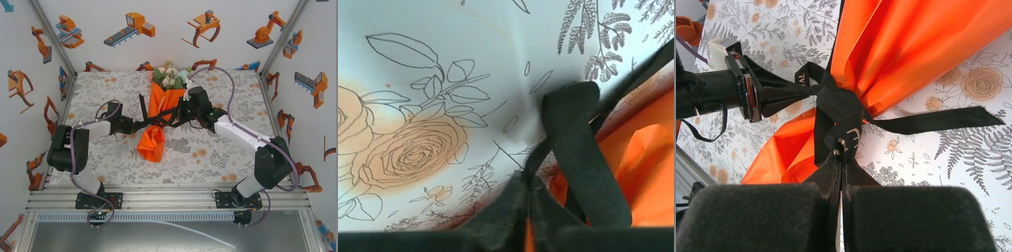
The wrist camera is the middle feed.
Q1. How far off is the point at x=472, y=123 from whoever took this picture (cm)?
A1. ~12.3 cm.

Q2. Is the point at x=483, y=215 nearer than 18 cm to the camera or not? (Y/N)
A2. Y.

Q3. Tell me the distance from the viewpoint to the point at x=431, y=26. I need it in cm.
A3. ~7.9 cm.

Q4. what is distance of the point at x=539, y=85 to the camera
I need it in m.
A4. ~0.126 m.

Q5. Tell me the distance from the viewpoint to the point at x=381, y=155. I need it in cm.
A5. ~10.8 cm.

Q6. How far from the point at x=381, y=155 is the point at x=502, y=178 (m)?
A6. ~0.089 m.

